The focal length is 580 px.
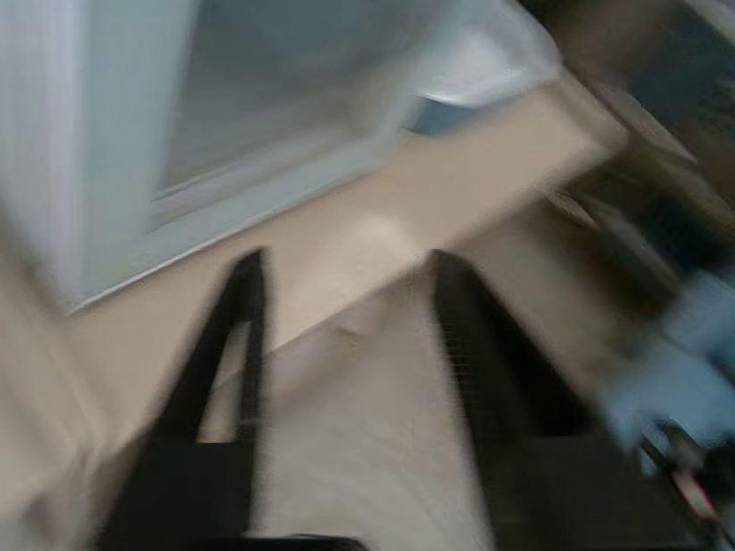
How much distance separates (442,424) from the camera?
159.0cm

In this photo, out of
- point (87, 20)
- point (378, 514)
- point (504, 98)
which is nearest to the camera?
point (87, 20)

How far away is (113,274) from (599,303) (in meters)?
1.958

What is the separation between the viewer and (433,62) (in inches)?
20.92

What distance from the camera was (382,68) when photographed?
21.56 inches

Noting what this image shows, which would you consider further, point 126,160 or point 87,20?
point 126,160

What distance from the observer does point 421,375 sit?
5.408 ft

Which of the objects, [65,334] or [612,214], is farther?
[612,214]

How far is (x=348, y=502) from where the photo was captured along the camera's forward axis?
4.498ft

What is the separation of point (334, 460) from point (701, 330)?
0.894m

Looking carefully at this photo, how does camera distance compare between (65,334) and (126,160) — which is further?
(65,334)

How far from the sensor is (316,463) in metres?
1.382

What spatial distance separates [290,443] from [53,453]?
102.8cm

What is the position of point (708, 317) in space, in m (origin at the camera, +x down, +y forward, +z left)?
(0.098, 1.411, -0.776)

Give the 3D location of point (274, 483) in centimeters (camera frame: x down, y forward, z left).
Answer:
(48.0, 130.1, 21.7)

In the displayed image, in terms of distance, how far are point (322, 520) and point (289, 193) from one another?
3.276 ft

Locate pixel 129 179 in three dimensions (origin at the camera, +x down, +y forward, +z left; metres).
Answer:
(-0.058, 0.333, 0.143)

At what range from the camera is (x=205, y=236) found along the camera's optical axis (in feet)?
1.623

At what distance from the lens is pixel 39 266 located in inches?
16.70

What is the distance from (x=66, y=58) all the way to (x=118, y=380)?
26.5 cm

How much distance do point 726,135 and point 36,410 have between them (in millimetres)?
1591

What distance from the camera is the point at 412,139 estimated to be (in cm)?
74.9

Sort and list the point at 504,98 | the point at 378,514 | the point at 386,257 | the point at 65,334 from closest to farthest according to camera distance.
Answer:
the point at 65,334
the point at 386,257
the point at 504,98
the point at 378,514
